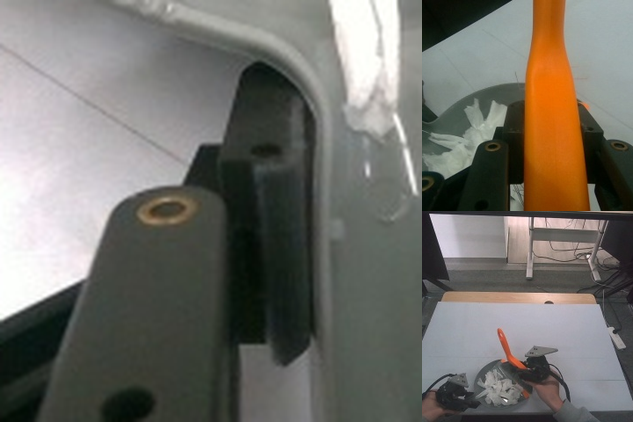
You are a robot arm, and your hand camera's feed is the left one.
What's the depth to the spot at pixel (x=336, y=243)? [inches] 3.5 in
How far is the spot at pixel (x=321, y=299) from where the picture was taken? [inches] 3.3 in
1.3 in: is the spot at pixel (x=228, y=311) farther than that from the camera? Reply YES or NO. YES
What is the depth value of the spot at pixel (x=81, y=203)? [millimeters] 108 mm
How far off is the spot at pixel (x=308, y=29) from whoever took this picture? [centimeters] 10.4 cm
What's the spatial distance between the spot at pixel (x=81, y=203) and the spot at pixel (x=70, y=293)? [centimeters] 2.9 cm
